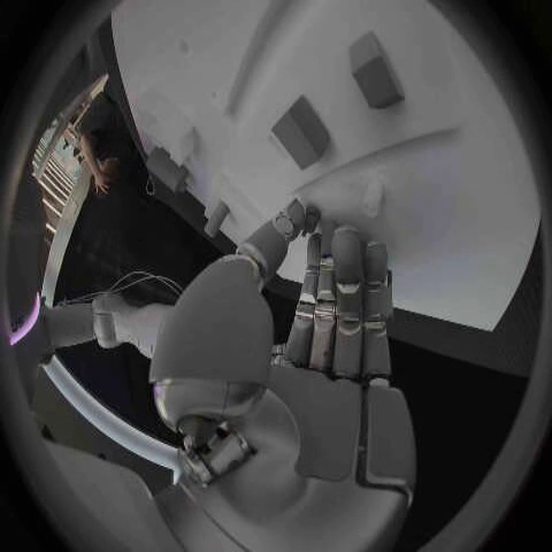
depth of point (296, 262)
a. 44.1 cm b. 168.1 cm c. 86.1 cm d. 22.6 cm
d.
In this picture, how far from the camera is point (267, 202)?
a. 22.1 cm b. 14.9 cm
b.
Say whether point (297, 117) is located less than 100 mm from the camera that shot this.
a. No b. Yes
b.
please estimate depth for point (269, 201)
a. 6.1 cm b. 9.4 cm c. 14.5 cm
c.
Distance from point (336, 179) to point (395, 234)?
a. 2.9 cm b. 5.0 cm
b.
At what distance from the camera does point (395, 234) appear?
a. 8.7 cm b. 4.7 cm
a.
